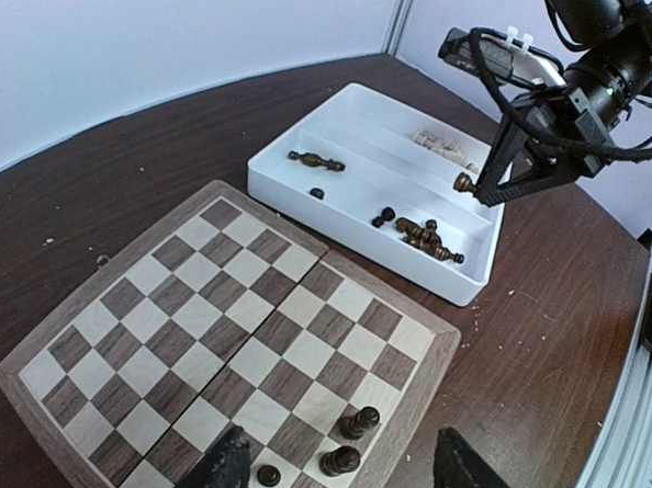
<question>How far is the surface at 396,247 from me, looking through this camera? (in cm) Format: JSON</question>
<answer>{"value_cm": 34.4}</answer>
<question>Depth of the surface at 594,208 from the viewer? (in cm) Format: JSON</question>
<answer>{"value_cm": 54.1}</answer>
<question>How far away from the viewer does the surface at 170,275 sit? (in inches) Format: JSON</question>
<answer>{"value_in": 11.5}</answer>
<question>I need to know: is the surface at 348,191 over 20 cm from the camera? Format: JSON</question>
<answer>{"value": true}</answer>
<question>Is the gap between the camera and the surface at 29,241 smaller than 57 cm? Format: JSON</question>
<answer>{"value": true}</answer>
